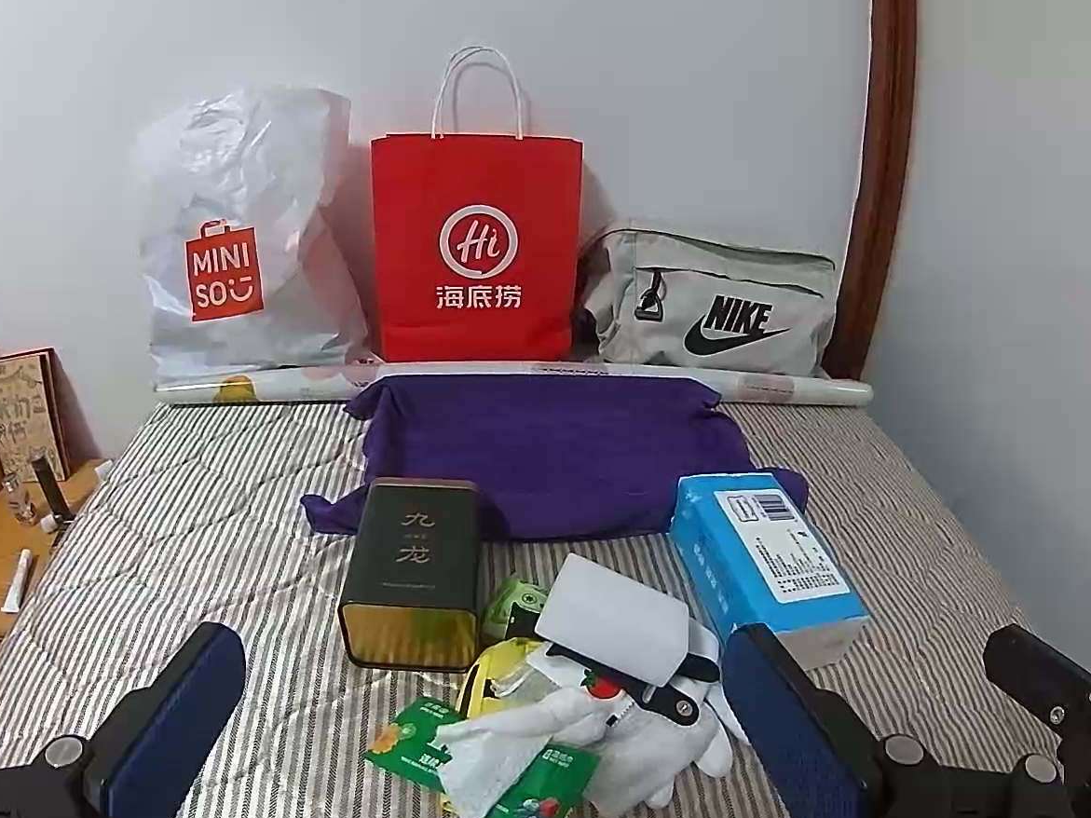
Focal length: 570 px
Q1. Which would a vertical shutter slit moving right-to-left across the frame expose last, the green tissue packet near x=548, y=799 or the blue tissue pack?
A1. the green tissue packet

Q2. With x counting up from the image's left edge, would assigning the green tissue packet near x=548, y=799's x to the paper roll by mistake give an x that is too large or too small?
A2. too small

Q3. Taking max over x of the image's centre point and the paper roll, which would be picked, the centre or the object?
A3. the object

Q4. Which half of the photo would you search to find the blue tissue pack, right or left?
A4. right

